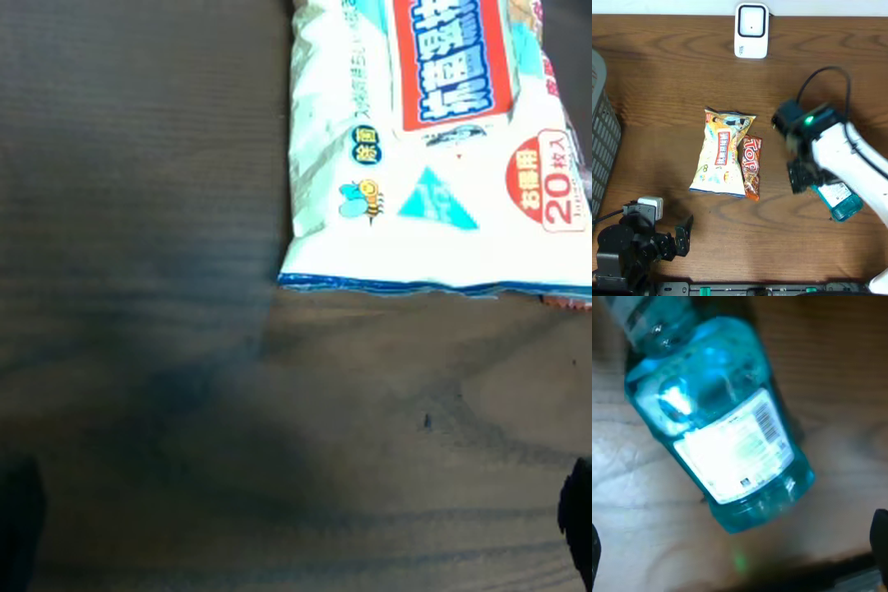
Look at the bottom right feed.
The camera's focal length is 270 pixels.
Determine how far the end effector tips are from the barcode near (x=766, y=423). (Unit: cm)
7.6

